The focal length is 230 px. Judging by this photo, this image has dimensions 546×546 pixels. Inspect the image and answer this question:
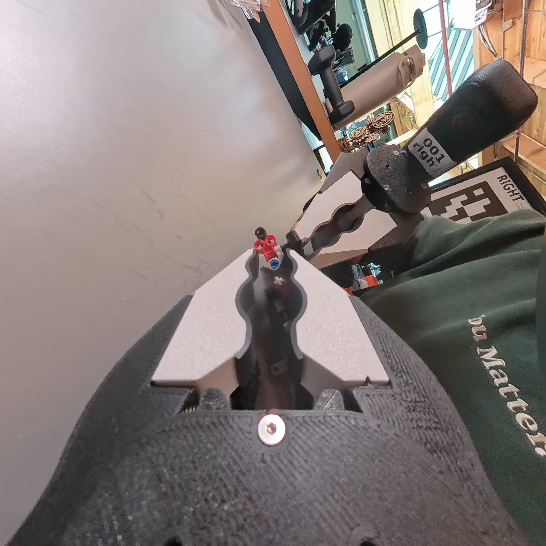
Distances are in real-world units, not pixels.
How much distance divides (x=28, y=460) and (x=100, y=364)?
0.029 meters

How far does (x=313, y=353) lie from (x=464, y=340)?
0.237 metres

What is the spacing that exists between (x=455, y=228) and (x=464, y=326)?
7.35 inches

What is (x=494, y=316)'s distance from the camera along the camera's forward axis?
22.3 cm

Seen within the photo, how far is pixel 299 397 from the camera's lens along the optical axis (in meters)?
0.191

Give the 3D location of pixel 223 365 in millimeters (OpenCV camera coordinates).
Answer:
(-15, 27, 68)

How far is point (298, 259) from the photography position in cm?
12.1

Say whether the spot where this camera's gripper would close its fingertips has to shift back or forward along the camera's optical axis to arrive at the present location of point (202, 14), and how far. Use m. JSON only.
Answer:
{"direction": "forward", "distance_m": 0.124}

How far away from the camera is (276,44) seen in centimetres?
49.1

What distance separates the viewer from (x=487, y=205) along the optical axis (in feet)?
2.094

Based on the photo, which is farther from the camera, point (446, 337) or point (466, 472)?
point (446, 337)

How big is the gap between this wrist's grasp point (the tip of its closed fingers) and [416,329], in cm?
21.3

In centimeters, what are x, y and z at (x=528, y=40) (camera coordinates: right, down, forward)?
(369.9, -336.6, 332.0)

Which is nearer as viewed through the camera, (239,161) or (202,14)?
(239,161)

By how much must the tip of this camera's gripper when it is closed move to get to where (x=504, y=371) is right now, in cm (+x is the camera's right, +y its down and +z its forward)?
(20.0, 9.9, 4.6)

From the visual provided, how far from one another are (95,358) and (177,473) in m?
0.066

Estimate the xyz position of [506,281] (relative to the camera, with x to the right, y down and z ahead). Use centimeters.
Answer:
(24.7, 0.9, 24.2)

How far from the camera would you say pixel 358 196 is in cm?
20.1

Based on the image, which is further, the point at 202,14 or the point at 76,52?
the point at 202,14

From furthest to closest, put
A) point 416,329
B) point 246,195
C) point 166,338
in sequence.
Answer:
point 416,329 > point 246,195 > point 166,338

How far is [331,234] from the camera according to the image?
22.1 centimetres

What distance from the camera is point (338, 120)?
59.3 cm

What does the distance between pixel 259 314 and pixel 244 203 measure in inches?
4.26

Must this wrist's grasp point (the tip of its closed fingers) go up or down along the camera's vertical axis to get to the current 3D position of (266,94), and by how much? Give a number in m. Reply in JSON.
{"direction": "up", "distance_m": 0.305}

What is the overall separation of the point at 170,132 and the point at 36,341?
0.492 feet

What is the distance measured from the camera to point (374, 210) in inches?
7.89

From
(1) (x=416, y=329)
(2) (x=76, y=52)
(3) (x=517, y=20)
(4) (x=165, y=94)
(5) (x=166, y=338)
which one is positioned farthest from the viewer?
(3) (x=517, y=20)
